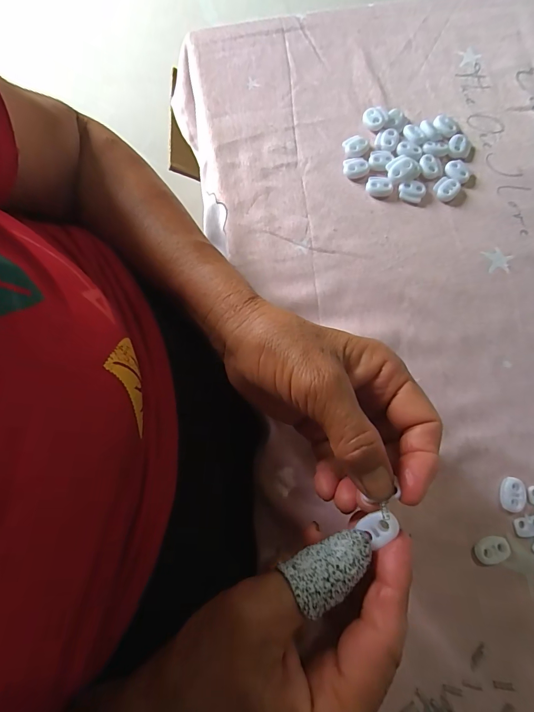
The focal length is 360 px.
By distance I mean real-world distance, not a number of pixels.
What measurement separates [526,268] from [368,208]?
0.135m

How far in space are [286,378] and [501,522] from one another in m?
0.191

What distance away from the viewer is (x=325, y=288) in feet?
0.933

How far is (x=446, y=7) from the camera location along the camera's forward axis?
352 mm

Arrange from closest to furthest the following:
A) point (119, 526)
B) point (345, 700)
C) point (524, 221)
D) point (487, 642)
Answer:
point (345, 700) → point (119, 526) → point (487, 642) → point (524, 221)

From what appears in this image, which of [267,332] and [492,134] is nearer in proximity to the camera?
[267,332]

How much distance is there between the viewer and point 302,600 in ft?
0.495

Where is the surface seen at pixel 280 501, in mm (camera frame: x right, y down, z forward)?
(9, 100, 251)

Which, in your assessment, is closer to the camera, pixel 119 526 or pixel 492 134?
pixel 119 526

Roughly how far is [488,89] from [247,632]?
0.458 m

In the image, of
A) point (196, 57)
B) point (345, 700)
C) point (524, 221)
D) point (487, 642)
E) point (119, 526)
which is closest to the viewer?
point (345, 700)

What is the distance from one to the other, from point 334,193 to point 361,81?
4.74 inches

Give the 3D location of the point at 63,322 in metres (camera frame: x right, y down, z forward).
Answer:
(-0.082, -0.013, 0.146)

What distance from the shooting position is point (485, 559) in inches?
9.26

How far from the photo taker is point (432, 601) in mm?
230

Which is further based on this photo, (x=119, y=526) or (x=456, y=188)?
(x=456, y=188)

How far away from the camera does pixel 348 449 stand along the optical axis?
16.5 centimetres

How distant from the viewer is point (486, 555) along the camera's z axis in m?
0.235

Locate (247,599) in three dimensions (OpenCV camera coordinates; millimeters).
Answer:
(-8, 104, 156)

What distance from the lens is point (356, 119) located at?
0.325 meters

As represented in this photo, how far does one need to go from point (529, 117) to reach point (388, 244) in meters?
0.189

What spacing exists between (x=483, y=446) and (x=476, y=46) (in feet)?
1.220

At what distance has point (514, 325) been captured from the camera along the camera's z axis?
28.0 cm
